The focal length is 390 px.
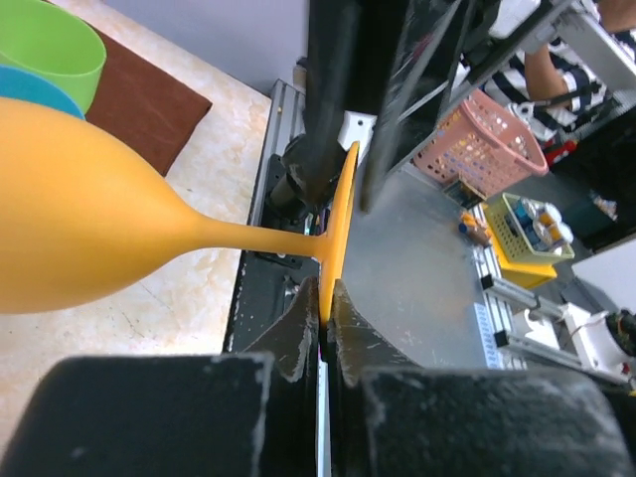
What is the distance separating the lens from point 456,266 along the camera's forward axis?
0.776m

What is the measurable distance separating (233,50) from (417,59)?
661mm

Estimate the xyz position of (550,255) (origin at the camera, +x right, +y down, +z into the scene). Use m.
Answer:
(0.695, 0.051, 1.178)

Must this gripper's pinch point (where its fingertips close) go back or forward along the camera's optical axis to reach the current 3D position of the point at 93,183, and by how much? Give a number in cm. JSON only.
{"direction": "back", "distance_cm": 3.5}

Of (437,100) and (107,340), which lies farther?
(107,340)

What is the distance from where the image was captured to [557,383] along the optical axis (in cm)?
3.3

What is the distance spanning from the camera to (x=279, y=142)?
0.654 m

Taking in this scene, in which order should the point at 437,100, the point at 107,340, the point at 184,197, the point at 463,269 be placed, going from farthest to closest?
the point at 463,269, the point at 184,197, the point at 107,340, the point at 437,100

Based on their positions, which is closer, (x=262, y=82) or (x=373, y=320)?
(x=373, y=320)

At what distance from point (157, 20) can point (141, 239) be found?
68.2 centimetres

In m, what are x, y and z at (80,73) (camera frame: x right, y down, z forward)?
(-0.217, -0.149, 0.344)

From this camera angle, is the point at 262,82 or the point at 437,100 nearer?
the point at 437,100

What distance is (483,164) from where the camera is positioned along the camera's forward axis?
855 mm

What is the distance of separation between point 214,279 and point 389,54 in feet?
1.247

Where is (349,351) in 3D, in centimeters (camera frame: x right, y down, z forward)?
(0.5, 2.3, 8.1)

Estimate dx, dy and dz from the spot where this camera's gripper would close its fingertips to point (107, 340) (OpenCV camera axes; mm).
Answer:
(-205, 77, 216)

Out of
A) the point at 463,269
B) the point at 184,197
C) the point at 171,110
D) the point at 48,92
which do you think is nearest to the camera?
the point at 48,92

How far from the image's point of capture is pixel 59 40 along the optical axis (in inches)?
13.02

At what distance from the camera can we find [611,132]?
4125mm

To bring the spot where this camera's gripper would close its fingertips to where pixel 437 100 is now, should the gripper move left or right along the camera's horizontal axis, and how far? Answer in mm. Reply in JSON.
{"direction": "right", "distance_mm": 51}

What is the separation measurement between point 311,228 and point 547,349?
1.823 ft

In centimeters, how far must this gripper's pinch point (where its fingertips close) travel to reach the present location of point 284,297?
35.9

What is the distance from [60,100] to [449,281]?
653mm

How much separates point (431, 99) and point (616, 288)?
364.5 cm

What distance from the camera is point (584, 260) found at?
3262 millimetres

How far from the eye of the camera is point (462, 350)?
654 mm

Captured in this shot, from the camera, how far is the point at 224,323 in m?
0.441
